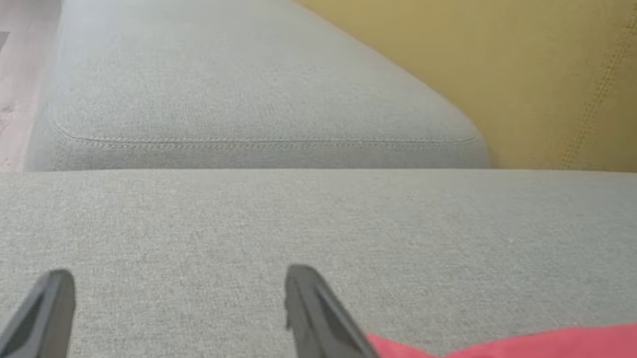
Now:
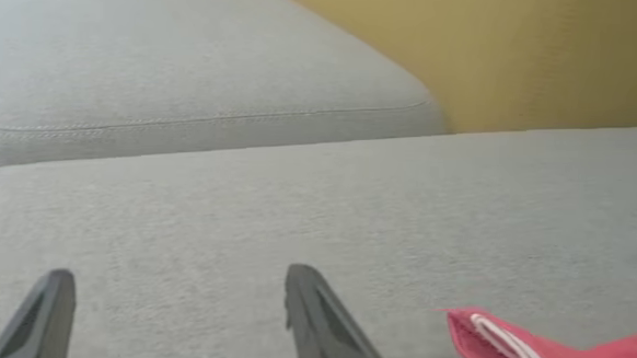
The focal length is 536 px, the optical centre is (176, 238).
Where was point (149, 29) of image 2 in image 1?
[218, 56]
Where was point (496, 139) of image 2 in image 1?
[534, 175]
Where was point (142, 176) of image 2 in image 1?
[215, 186]
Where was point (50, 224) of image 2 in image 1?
[141, 218]
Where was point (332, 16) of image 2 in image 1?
[388, 53]
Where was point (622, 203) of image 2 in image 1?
out of view
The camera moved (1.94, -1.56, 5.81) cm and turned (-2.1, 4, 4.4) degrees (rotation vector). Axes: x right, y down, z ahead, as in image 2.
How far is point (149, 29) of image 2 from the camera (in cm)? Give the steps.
Match in image 1: (218, 56)
Lens distortion: small
Corrected for the turn = (218, 56) rotated by (2.1, -4, -4.4) degrees = (166, 33)
Parallax in x = 166 - 149 = 17 px
Pixels from centre = 166 - 176 = -10 px
Depth = (focal length × move right - pixels from centre × move ahead) / parallax = (536 × 1.94 - (-10) × 5.81) / 17 = (1039.84 - (-58.1)) / 17 = 1097.94 / 17 = 64.6 cm
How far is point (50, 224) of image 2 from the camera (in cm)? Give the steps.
Match in image 1: (141, 218)
Lens distortion: small
Corrected for the turn = (141, 218) rotated by (2.1, -4, -4.4) degrees = (101, 202)
Parallax in x = 101 - 50 = 51 px
Pixels from centre = 101 - 176 = -75 px
Depth = (focal length × move right - pixels from centre × move ahead) / parallax = (536 × 1.94 - (-75) × 5.81) / 51 = (1039.84 - (-435.75)) / 51 = 1475.59 / 51 = 28.9 cm
